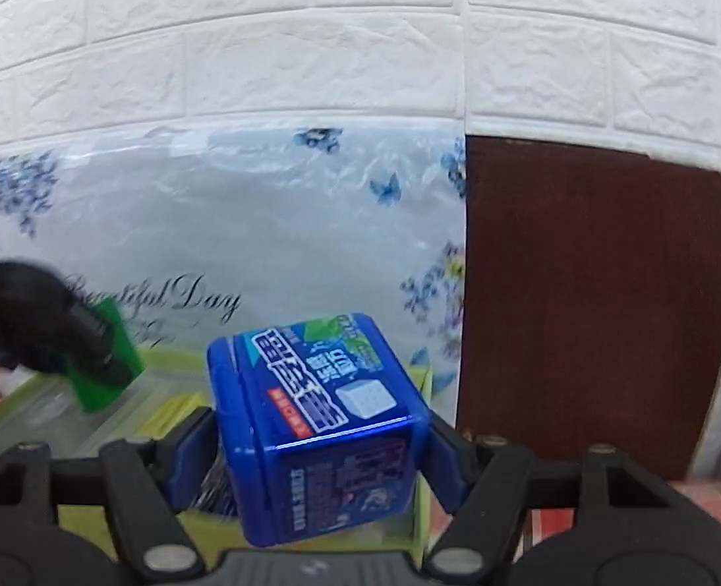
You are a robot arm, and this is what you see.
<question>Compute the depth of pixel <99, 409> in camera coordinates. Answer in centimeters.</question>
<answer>29.2</answer>
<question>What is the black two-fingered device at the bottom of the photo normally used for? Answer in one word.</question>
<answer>Gripping</answer>
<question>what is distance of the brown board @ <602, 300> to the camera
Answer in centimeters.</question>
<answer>29.7</answer>
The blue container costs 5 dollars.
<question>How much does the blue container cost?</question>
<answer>The blue container costs 5 dollars.</answer>
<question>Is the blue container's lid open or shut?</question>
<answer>Shut</answer>
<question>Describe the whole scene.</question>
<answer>A black gripper holds a shiny blue container with printed labels in front of a tray with a yellow-green rim. Behind it are a pale sheet decorated with blue flowers and butterflies, a dark brown panel and a white brick-patterned wall. On the left, a blurry black object is next to something green.</answer>
